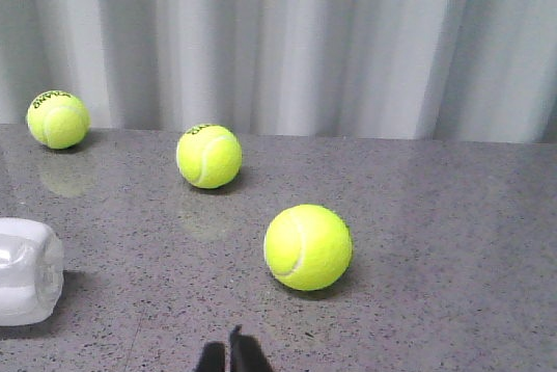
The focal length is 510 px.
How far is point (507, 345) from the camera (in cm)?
35.7
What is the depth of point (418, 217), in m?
0.499
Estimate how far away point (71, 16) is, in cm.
61.1
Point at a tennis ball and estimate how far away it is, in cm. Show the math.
Pixel: (306, 239)
Endpoints: (263, 247), (352, 247)
Apparent size = 352 - 263 = 89 px
Physical size ≈ 6.6 cm
Depth = focal length × physical size / apparent size = 510 × 6.6 / 89 = 37.8 cm
